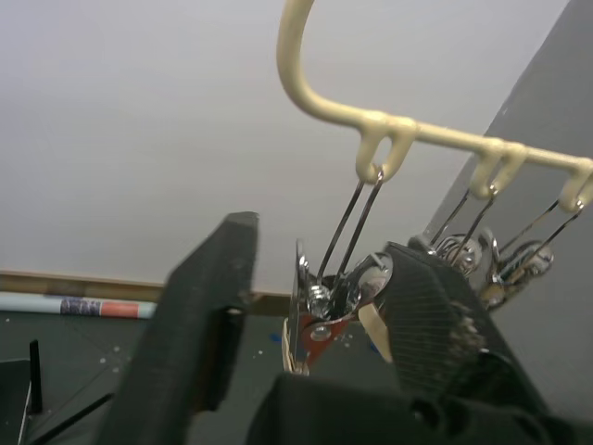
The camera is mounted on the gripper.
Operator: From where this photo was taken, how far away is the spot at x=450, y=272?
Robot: Estimated at 82 mm.
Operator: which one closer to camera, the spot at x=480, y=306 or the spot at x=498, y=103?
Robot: The spot at x=480, y=306 is closer.
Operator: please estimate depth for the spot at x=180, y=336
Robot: The spot at x=180, y=336 sits about 66 mm away.
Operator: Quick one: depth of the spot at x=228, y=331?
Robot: I'd say 71 mm.
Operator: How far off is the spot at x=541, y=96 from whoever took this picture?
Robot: It's 724 mm away.
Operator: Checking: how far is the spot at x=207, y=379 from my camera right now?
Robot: Somewhere near 70 mm.
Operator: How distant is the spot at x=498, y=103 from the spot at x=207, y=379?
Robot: Straight line: 943 mm.
